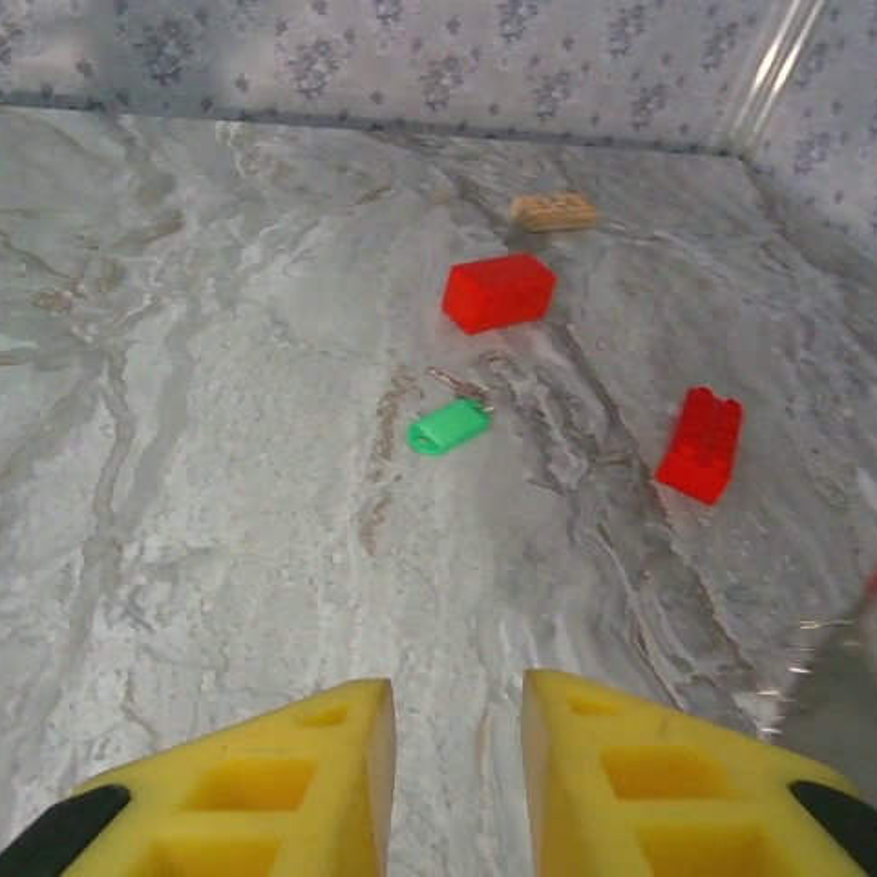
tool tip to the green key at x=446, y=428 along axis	24.4 centimetres.
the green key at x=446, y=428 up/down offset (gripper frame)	Down: 7.0 centimetres.
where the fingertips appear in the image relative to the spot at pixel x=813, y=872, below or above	Above.
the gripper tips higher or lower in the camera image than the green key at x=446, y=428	Lower.
